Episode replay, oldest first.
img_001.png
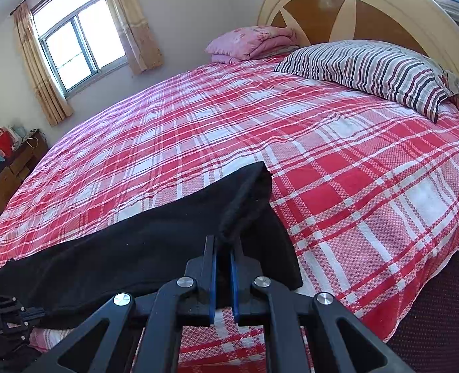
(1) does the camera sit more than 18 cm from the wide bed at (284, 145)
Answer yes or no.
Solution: yes
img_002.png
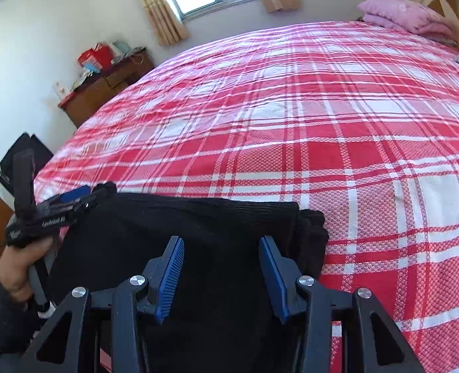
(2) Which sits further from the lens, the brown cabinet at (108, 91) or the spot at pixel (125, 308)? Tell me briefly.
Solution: The brown cabinet at (108, 91) is further away.
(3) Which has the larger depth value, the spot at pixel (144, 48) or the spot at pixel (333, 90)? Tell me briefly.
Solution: The spot at pixel (144, 48), by depth.
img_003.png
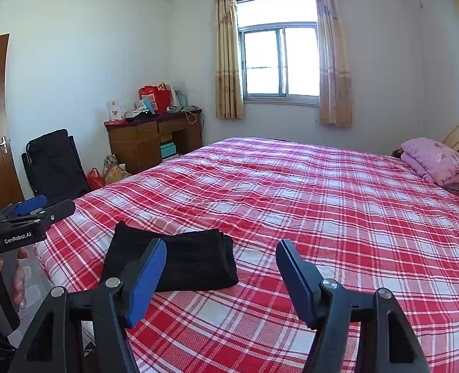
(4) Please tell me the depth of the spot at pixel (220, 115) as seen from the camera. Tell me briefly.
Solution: 252.0 cm, roughly.
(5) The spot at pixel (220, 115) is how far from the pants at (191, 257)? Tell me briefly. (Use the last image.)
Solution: roughly 236.9 cm
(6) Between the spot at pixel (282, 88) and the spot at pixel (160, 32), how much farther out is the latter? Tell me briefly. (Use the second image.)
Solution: Roughly 148.6 cm farther from the camera.
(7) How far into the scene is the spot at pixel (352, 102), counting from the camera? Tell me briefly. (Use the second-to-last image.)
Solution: The spot at pixel (352, 102) sits about 22.3 cm away.
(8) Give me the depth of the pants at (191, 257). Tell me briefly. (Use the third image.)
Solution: Looks like 39.8 cm.
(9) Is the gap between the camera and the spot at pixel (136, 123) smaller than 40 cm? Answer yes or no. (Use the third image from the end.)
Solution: no
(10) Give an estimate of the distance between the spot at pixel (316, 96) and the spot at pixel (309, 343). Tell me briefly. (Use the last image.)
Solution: It comes to 236.4 cm.
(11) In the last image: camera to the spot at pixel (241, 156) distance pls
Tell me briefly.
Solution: Estimated at 114.7 cm.
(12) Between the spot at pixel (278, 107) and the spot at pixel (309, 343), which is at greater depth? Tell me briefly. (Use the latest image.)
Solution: I'd go with the spot at pixel (278, 107).
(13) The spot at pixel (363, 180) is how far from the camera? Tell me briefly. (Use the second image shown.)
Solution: Depth: 13.9 cm.
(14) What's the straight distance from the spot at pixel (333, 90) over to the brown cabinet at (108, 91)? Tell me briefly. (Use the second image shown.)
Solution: roughly 215.9 cm
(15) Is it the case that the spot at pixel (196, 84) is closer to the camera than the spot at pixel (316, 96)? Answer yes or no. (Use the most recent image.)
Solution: no
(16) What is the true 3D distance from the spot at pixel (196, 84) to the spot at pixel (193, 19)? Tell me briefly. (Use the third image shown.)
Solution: approx 108.0 cm
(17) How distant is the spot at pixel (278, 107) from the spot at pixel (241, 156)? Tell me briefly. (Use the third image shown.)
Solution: Estimated: 144.1 cm.
